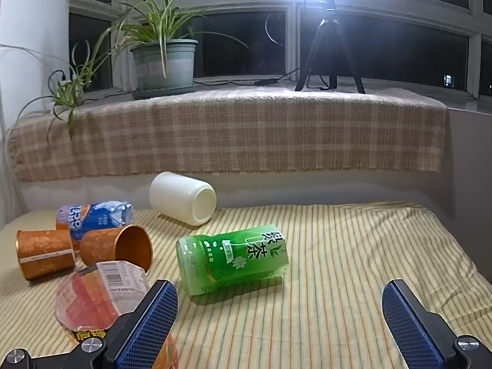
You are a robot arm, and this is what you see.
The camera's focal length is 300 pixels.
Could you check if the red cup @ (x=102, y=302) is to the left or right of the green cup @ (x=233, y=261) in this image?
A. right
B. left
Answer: B.
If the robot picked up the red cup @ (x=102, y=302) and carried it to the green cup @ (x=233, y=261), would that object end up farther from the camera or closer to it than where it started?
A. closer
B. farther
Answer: B.
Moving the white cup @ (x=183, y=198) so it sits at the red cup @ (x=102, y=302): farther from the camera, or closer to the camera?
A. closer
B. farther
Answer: A.
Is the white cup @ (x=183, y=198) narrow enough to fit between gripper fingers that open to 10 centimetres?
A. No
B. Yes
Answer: B.
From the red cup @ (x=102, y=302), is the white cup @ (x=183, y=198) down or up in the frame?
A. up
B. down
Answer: A.
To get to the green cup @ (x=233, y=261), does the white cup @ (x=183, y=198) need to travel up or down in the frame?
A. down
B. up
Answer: A.
